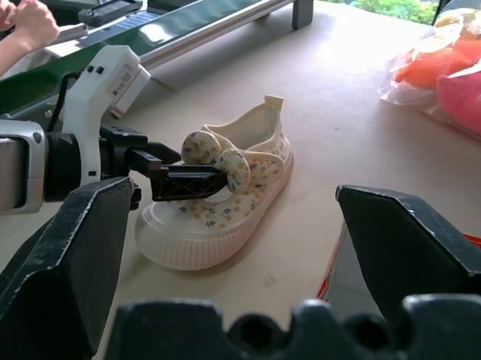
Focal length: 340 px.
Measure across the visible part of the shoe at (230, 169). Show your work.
True size: about 16.8 cm
Edge pixels: (165, 266), (279, 97)
Size in the image = sqrt((279 - 165)^2 + (266 - 97)^2) = 204 px
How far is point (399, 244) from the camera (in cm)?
7.3
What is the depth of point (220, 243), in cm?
25.4
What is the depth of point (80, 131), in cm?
22.1
